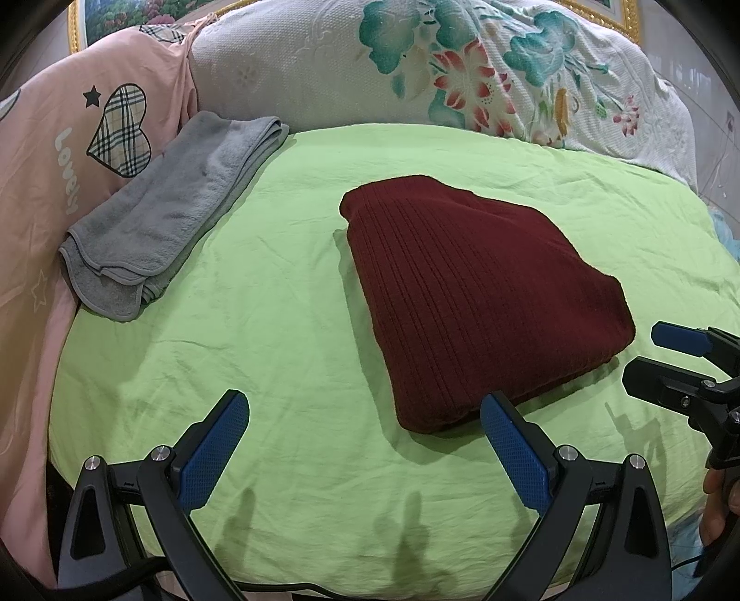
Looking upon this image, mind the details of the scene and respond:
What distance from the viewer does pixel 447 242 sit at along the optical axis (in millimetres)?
207

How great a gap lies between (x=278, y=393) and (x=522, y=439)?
0.193 meters

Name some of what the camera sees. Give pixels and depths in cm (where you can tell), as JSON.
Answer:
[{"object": "green bed sheet", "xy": [277, 323], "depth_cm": 26.8}, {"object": "pink quilt", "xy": [55, 152]}, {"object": "white floral pillow", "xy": [439, 69], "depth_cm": 41.2}, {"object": "dark red ribbed knit garment", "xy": [476, 296], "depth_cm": 17.9}, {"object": "folded grey towel", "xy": [171, 212], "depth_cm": 33.8}]

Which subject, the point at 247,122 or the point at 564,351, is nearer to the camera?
the point at 564,351

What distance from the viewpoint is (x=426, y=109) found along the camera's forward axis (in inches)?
19.36

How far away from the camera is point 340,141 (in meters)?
0.491

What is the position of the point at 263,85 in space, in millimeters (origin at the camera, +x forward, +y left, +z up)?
(466, 229, 509)

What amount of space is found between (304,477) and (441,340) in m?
0.135

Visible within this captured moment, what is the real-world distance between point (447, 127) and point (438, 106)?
53mm

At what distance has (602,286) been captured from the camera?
7.58 inches

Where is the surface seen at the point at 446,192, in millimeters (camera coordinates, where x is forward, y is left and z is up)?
(299, -93, 136)

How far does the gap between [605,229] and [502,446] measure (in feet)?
1.427

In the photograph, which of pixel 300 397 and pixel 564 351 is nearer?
pixel 564 351

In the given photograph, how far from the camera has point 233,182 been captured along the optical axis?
40.2 centimetres

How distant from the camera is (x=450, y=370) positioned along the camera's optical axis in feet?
0.532

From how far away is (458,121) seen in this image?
0.499m

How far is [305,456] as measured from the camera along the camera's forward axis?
18.4 cm

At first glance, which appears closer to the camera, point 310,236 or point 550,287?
point 550,287
